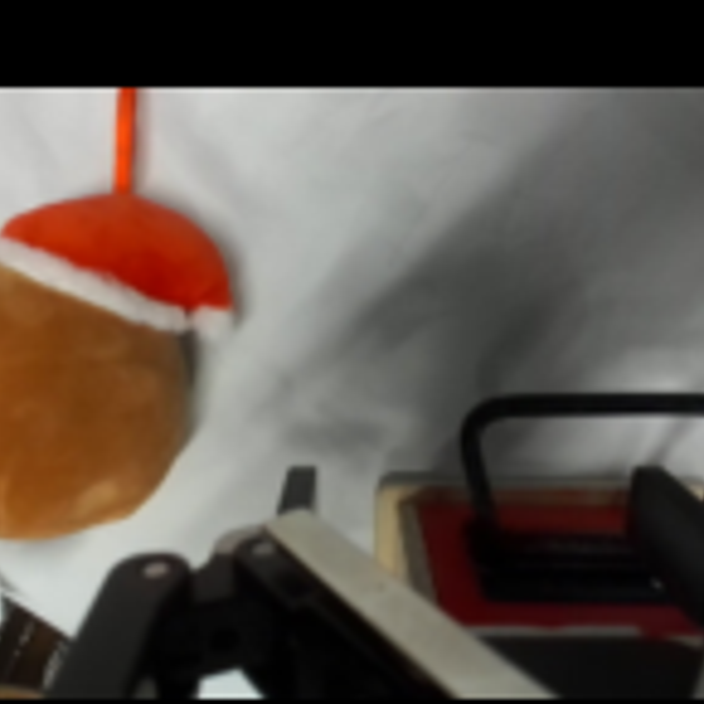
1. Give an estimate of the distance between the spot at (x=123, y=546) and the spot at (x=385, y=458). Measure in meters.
0.133 metres
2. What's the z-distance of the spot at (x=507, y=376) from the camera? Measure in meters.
0.255 metres
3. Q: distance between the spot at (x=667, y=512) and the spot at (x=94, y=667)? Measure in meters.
0.115 metres
